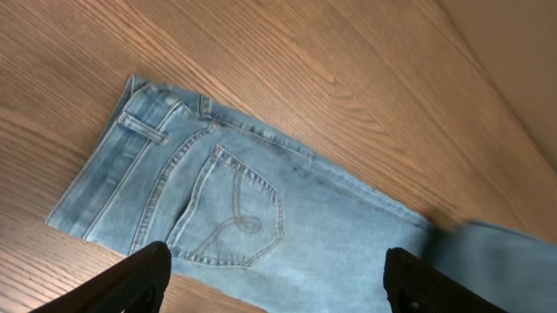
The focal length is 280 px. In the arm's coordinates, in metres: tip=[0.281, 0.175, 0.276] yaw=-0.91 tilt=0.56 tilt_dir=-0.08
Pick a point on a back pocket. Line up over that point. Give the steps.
Back pocket: pixel (227, 230)
Going straight down, the gripper lands at: (192, 174)
Gap right in the image ≈ 0.044 m
Gap up in the image ≈ -0.074 m
Image right, in the arm's axes = (cos(yaw), sin(yaw)) = (cos(-0.91), sin(-0.91)) = (0.614, -0.790)
Image up, in the arm's axes = (-sin(yaw), cos(yaw)) = (0.790, 0.614)
Move = gap right * image right + gap up * image up = 0.044 * (0.614, -0.790) + (-0.074) * (0.790, 0.614) = (-0.031, -0.080) m
Target = tip + move = (0.281, 0.175) + (-0.031, -0.080) = (0.250, 0.095) m
Distance to move = sqrt((-0.031)^2 + (-0.080)^2) = 0.086 m
Lined up before moving (within 0.02 m)? 0.086 >= 0.02, so no
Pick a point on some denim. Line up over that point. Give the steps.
Denim: pixel (197, 181)
Going straight down, the gripper lands at: (192, 174)
Gap right in the image ≈ 0.006 m
Gap up in the image ≈ -0.009 m
Image right, in the arm's axes = (cos(yaw), sin(yaw)) = (cos(-0.91), sin(-0.91)) = (0.614, -0.790)
Image up, in the arm's axes = (-sin(yaw), cos(yaw)) = (0.790, 0.614)
Move = gap right * image right + gap up * image up = 0.006 * (0.614, -0.790) + (-0.009) * (0.790, 0.614) = (-0.003, -0.010) m
Target = tip + move = (0.281, 0.175) + (-0.003, -0.010) = (0.278, 0.165) m
Distance to move = sqrt((-0.003)^2 + (-0.010)^2) = 0.010 m
Lined up before moving (within 0.02 m)? 0.010 < 0.02, so yes
